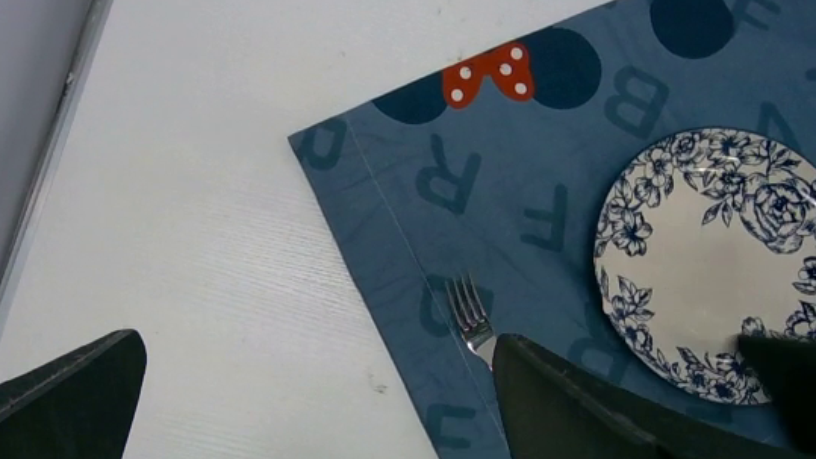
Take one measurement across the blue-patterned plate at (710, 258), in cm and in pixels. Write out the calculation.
Actual size ≈ 21.1 cm
Edge pixels: (712, 128), (712, 400)
Size in the image = 400 - 128 = 272 px
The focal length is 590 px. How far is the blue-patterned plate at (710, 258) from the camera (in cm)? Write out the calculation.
Distance = focal length * actual size / size in the image = 590 * 21.1 / 272 = 45.8 cm
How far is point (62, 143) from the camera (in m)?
0.464
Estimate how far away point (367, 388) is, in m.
0.444
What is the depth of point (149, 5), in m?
0.483
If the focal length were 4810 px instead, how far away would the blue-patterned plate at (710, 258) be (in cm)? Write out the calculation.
Distance = focal length * actual size / size in the image = 4810 * 21.1 / 272 = 373.1 cm
